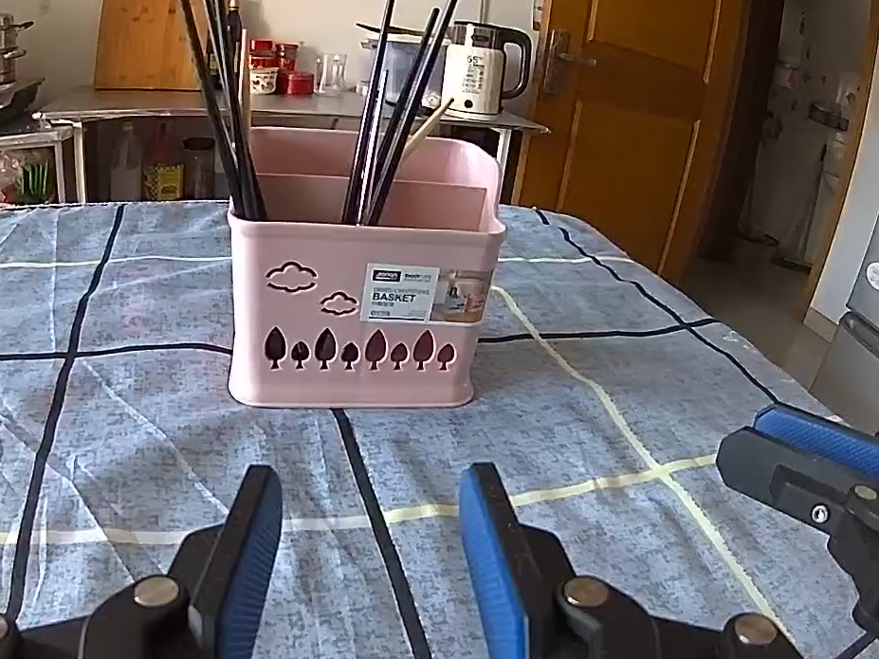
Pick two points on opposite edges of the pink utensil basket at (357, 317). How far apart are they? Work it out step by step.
Physical size: about 13.8 cm
Edges: (233, 267), (493, 269)
Apparent size = sqrt((493 - 233)^2 + (269 - 267)^2) = 260 px
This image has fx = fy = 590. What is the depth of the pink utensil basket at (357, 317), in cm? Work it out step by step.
Depth = focal length * physical size / apparent size = 590 * 13.8 / 260 = 31.3 cm
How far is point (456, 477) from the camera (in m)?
0.291
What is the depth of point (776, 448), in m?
0.130
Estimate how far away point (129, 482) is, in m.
0.256
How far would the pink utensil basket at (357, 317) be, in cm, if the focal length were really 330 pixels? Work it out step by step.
Depth = focal length * physical size / apparent size = 330 * 13.8 / 260 = 17.5 cm
